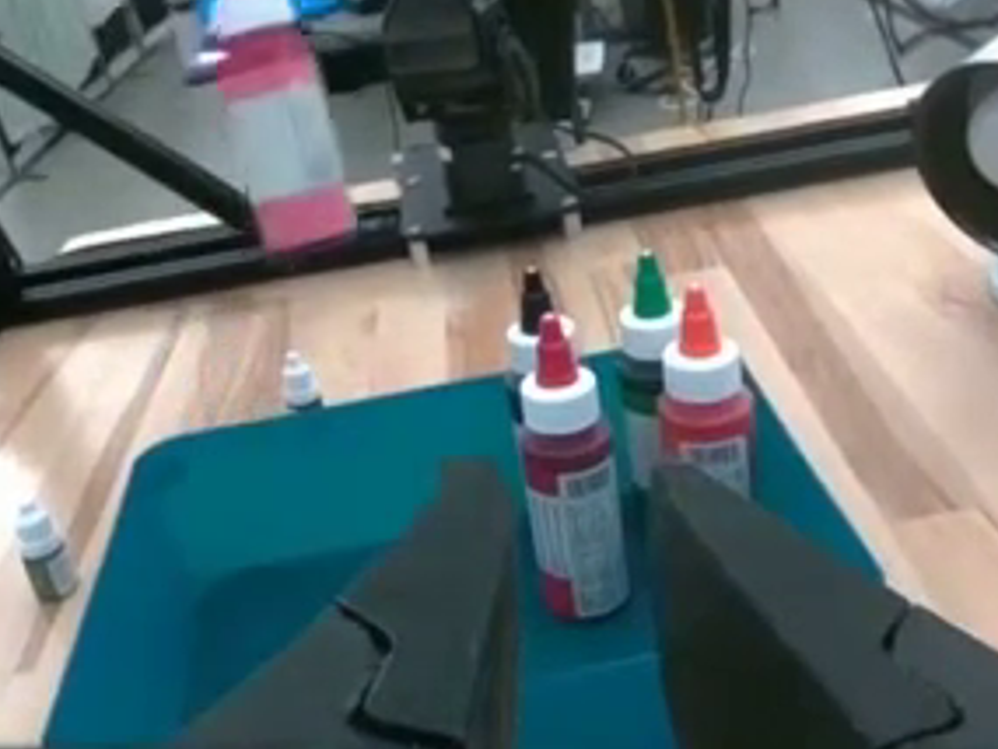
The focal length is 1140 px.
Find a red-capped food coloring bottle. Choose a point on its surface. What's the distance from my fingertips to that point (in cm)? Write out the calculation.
Where the fingertips would meet: at (581, 500), depth ≈ 10.9 cm
Red-capped food coloring bottle: at (565, 435), depth ≈ 39.9 cm
Forward = object depth − fingertip depth = 39.9 − 10.9 = 29.0 cm
Right of the fingertips ≈ 2.2 cm
Down from the fingertips ≈ 2.7 cm
Distance = √(forward² + right² + down²) = √(29.0² + 2.2² + 2.7²) = 29.2 cm
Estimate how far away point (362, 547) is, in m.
0.503
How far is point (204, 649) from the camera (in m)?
0.461
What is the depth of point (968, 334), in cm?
58.1
